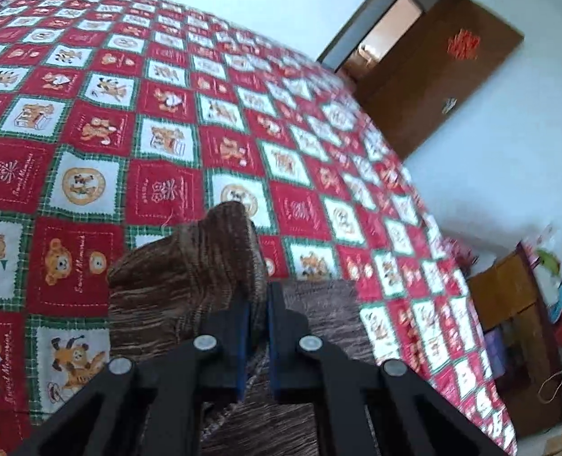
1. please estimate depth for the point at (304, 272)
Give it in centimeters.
34 centimeters
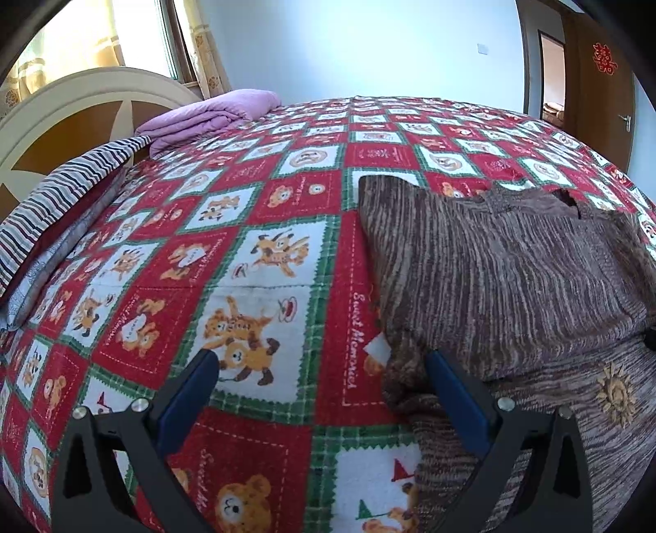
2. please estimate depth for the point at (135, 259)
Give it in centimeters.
23 centimeters
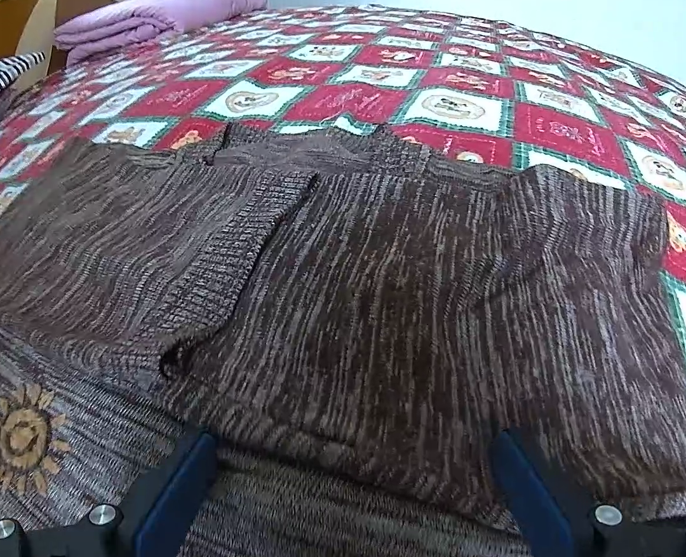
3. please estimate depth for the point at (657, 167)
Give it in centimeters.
24 centimeters
